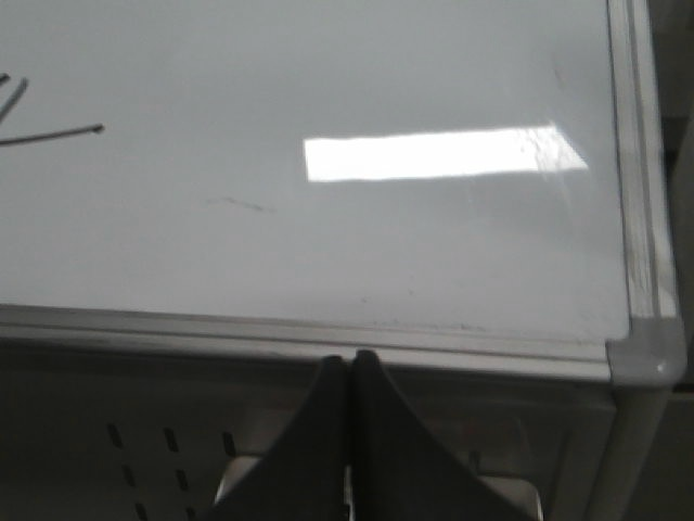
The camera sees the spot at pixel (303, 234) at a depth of 26.4 cm.
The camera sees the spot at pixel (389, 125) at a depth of 27.7 cm.
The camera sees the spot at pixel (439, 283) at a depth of 25.2 cm.
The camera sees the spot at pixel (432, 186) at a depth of 26.7 cm.
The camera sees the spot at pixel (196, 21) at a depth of 30.5 cm.
